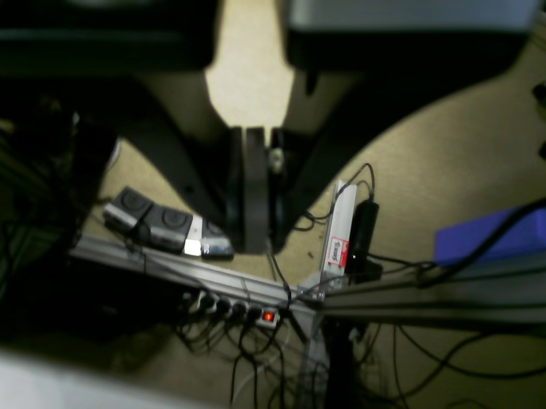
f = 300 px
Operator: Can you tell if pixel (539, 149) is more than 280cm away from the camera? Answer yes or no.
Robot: No.
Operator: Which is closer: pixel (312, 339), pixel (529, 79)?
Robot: Pixel (312, 339).
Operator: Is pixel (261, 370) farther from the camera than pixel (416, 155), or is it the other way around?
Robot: Pixel (416, 155).
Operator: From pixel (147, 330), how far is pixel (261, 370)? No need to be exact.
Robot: 29cm.
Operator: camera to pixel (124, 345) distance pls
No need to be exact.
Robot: 69cm.
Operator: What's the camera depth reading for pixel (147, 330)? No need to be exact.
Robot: 71cm.
